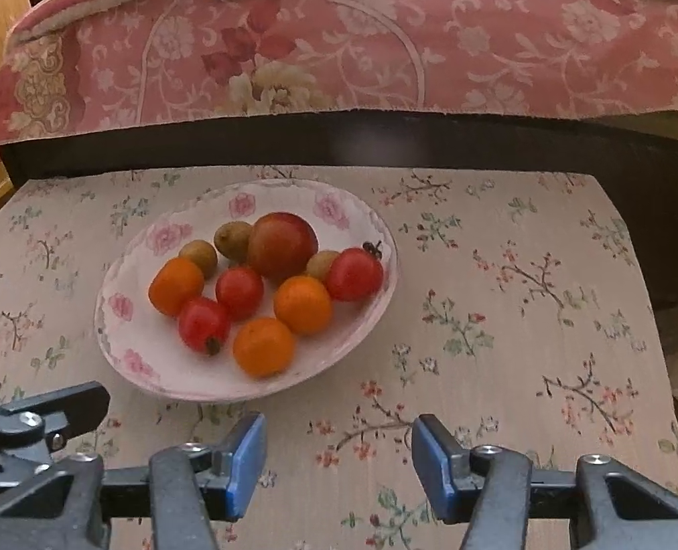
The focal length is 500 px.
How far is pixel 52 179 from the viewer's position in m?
0.469

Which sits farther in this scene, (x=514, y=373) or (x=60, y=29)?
(x=60, y=29)

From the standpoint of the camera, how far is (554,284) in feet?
0.946

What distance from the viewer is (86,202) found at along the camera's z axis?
0.428m

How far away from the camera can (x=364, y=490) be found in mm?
214

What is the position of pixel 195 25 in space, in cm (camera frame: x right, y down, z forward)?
(-11.7, -20.8, 36.3)

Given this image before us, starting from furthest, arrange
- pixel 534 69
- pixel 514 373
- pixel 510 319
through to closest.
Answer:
pixel 534 69
pixel 510 319
pixel 514 373

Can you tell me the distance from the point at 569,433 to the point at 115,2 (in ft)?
1.539

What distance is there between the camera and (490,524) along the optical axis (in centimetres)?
6.7

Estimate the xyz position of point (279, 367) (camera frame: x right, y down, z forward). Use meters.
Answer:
(-0.030, 0.047, 0.248)

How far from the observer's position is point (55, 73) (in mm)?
406

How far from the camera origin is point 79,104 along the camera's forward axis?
1.383ft

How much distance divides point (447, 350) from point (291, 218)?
11.9 cm

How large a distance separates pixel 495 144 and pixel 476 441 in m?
0.230

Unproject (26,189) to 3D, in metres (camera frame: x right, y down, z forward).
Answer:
(-0.341, -0.100, 0.465)

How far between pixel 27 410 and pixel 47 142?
0.424 metres

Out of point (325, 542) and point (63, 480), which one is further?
point (325, 542)

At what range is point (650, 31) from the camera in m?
0.274

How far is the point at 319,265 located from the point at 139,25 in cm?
28.9

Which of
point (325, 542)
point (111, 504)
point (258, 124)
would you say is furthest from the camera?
point (258, 124)

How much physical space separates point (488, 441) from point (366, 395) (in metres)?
0.067

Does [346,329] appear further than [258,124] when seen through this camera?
No

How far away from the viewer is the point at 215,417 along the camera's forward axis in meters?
0.253
